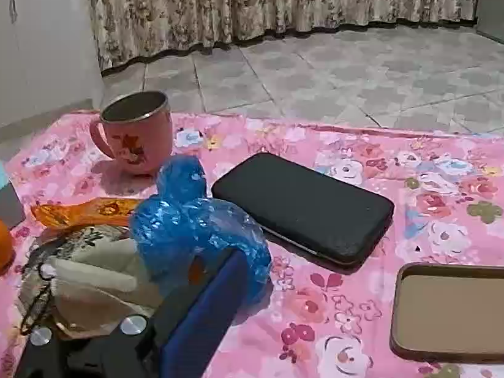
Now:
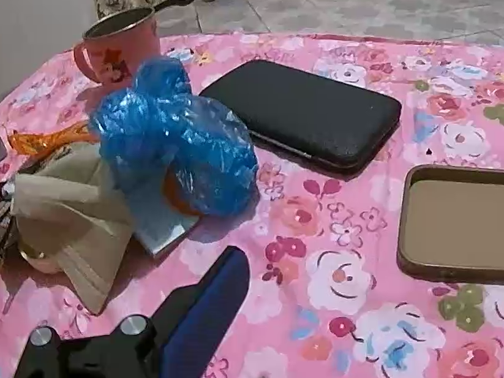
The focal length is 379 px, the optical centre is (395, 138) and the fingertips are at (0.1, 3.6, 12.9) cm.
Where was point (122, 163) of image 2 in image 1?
[159, 264]
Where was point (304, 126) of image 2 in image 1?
[309, 225]
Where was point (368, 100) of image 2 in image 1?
[365, 201]
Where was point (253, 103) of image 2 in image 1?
[262, 199]
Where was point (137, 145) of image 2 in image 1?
[172, 251]
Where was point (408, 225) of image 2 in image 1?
[399, 315]
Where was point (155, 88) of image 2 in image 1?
[180, 192]
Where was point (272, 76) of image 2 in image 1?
[278, 172]
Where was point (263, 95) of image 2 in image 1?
[271, 191]
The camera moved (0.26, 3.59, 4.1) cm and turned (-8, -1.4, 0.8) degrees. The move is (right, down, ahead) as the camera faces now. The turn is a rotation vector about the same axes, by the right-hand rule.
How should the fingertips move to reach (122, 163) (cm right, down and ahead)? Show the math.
Same point in image 1: (159, 264)
Lens distortion: too large to triangulate
Depth ≈ 15.4 cm
Right of the camera ≈ -13.7 cm
Down from the camera ≈ 1.3 cm
Offset = (right, down, depth) − fingertips = (-13.7, 1.3, 15.4) − (0.1, 3.6, 12.9) = (-13.8, -2.3, 2.5) cm
Between the fingers? no
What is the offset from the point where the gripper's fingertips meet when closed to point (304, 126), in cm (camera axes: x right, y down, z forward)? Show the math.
Same point in image 1: (309, 225)
Lens distortion: too large to triangulate
Depth ≈ 24.9 cm
Right of the camera = (x − centre x) × depth / focal length = (304 − 395) × 24.9 / 379 = -6.0 cm
Down from the camera = (y − centre y) × depth / focal length = (126 − 138) × 24.9 / 379 = -0.8 cm
Offset = (right, down, depth) − fingertips = (-6.0, -0.8, 24.9) − (0.1, 3.6, 12.9) = (-6.1, -4.4, 12.0) cm
Between the fingers? no
